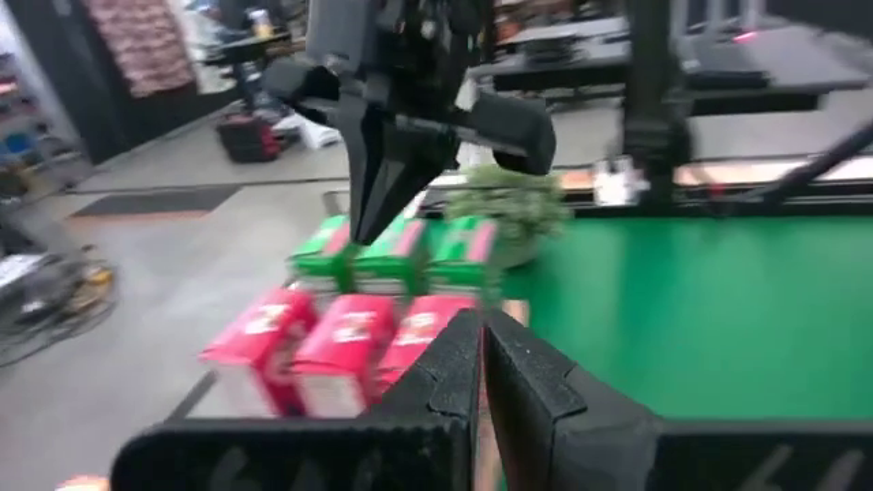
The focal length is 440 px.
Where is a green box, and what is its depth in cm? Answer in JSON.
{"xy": [461, 270], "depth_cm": 32.3}
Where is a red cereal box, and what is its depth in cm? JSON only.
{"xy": [431, 311], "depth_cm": 28.3}
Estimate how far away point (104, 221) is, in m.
3.259
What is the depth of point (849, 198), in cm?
57.4
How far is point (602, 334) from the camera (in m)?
0.467
